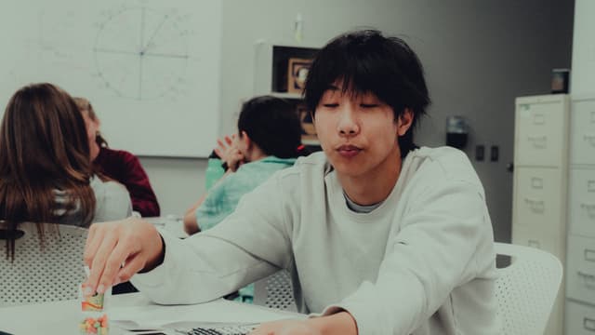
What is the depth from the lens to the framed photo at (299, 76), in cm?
451.6
